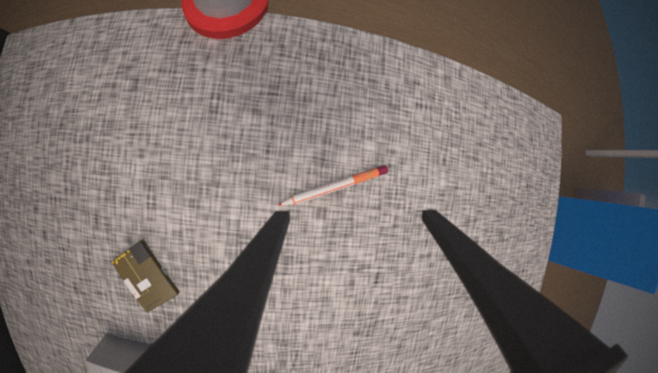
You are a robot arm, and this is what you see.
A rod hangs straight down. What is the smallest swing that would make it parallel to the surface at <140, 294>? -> 90 degrees
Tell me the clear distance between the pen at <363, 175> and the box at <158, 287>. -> 13.6 centimeters
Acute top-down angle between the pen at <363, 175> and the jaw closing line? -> 17 degrees
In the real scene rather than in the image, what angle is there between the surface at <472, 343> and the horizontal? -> 0 degrees
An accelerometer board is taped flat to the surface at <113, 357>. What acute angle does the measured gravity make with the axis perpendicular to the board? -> 90 degrees
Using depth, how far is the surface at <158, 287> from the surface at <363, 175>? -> 23.5 centimeters
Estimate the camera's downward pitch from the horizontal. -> 75 degrees
